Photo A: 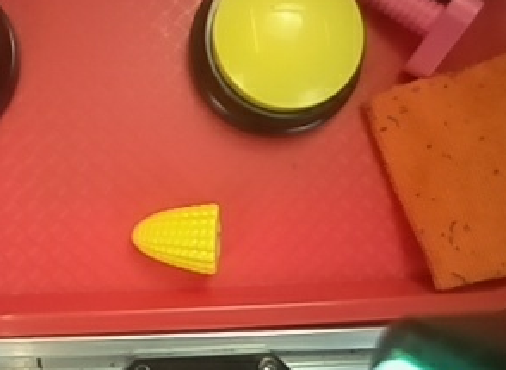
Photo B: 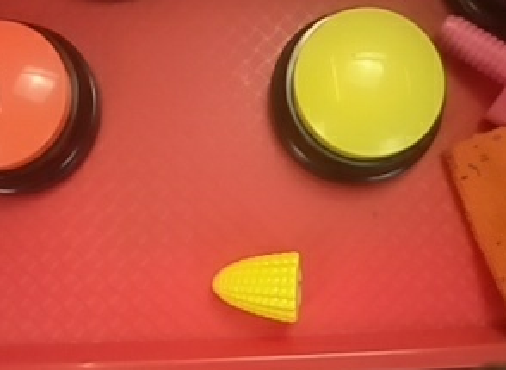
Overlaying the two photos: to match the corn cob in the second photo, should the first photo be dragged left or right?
right
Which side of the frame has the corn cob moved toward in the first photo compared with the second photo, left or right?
left
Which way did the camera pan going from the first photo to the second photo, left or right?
left
